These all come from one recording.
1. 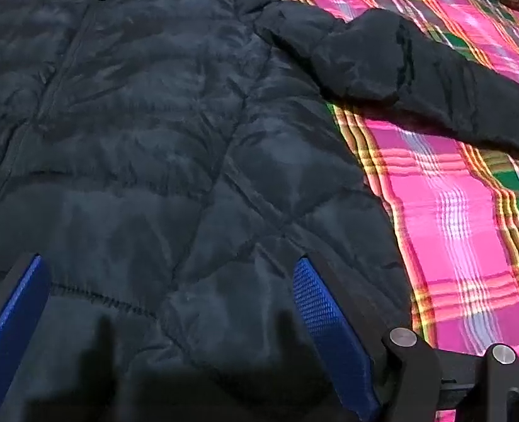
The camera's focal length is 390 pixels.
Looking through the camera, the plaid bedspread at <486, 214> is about 28.8 centimetres away.
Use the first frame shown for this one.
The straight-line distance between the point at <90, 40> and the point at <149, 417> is 35.3 centimetres.
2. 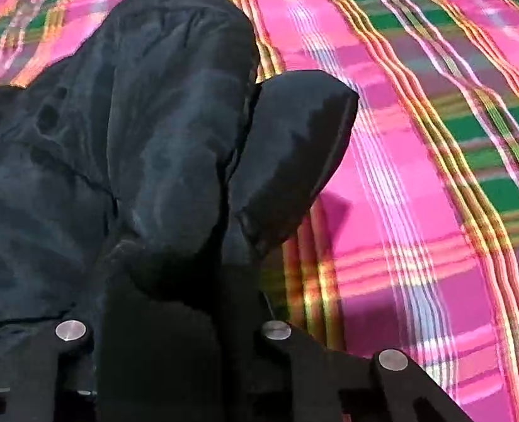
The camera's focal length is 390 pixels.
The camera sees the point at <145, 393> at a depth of 6.4 centimetres.
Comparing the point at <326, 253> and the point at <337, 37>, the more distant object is the point at <337, 37>.
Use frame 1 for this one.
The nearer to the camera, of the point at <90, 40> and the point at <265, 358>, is the point at <265, 358>.
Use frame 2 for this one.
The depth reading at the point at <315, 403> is 6.3 centimetres.
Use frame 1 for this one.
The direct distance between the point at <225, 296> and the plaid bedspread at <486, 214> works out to 23.1 centimetres.
